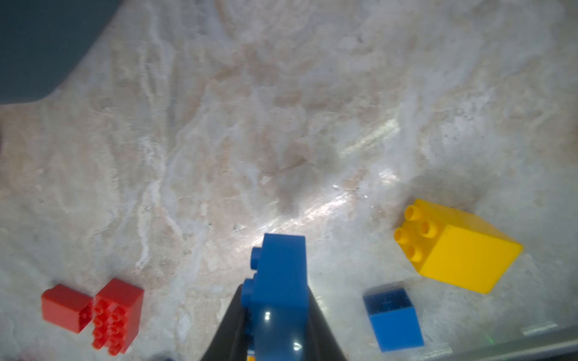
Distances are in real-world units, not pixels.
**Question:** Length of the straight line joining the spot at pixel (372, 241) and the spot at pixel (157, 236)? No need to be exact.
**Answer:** 17 cm.

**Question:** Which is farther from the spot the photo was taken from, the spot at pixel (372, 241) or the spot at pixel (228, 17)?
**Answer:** The spot at pixel (372, 241).

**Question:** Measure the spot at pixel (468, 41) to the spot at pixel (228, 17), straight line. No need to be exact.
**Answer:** 13 cm.

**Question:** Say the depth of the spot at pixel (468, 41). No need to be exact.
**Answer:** 10 cm.

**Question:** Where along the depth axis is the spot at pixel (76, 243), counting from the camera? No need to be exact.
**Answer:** 18 cm.

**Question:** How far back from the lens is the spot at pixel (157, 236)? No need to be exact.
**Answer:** 17 cm.

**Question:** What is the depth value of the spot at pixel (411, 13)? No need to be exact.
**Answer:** 10 cm.

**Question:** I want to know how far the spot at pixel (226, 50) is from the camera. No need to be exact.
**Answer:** 12 cm.

